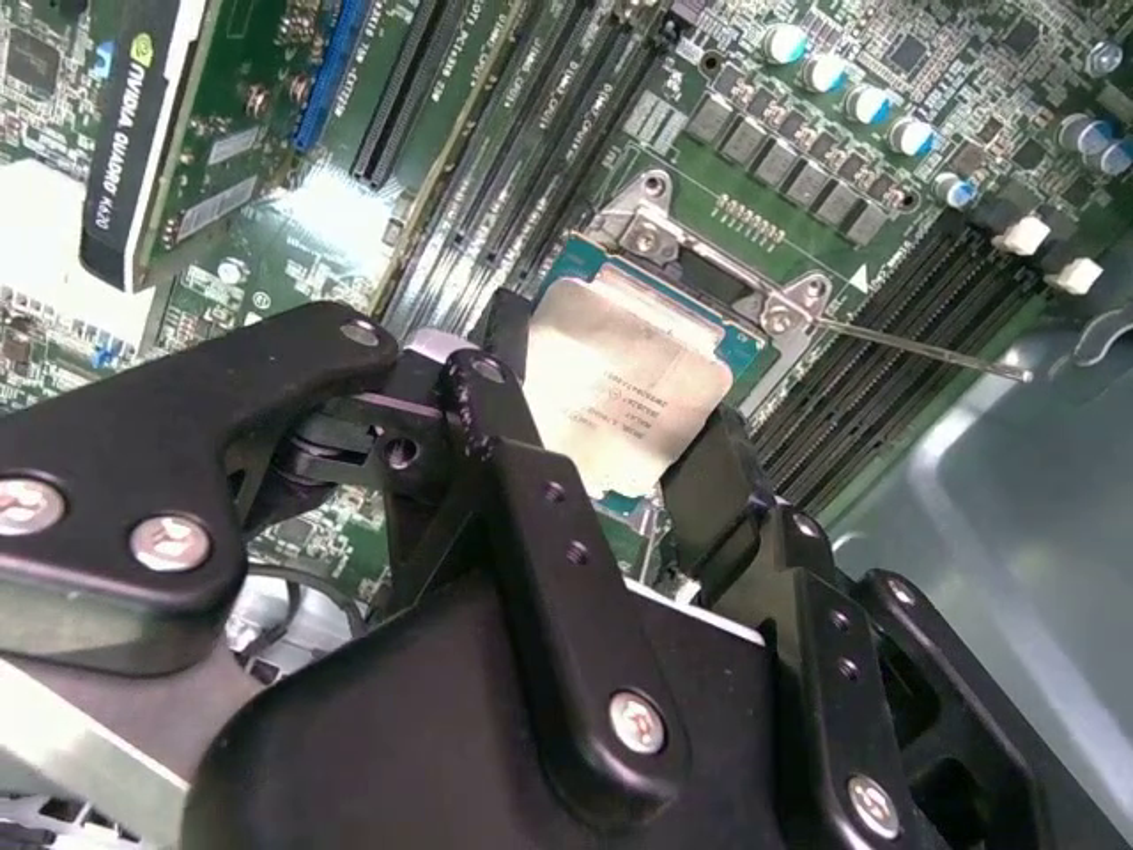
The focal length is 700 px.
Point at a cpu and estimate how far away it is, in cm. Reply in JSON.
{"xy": [620, 399], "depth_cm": 14.4}
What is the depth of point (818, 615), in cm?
9.2
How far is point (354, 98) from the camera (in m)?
0.183
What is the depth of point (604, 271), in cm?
13.6
